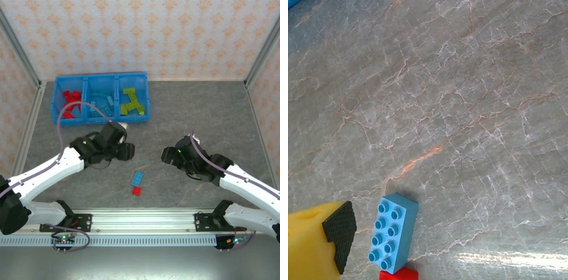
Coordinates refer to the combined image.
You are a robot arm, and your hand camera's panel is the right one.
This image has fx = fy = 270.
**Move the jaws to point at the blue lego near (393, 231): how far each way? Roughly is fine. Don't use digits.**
Left: three inches, down: five inches

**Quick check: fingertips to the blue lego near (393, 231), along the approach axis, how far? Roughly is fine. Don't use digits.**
Four inches

